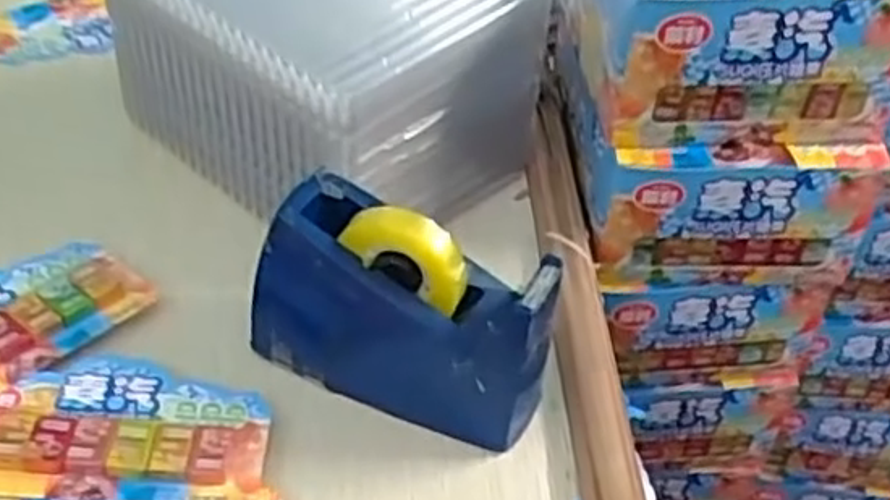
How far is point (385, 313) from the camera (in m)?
0.444
